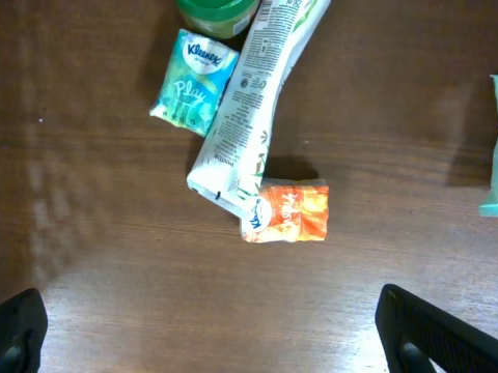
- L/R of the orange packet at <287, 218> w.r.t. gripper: Right
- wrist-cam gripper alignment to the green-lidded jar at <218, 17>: Right: 3 millimetres and up: 76 millimetres
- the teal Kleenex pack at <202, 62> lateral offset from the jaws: Left: 8 millimetres
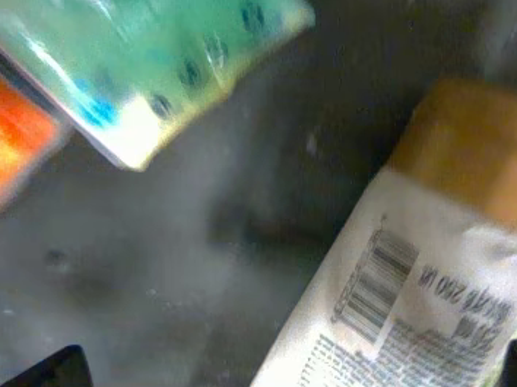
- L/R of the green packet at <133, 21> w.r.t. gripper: Left
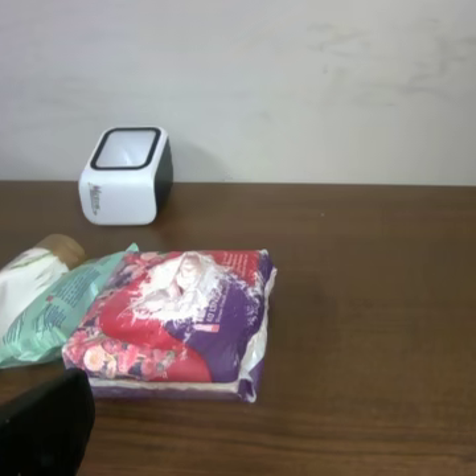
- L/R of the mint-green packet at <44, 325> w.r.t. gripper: Left
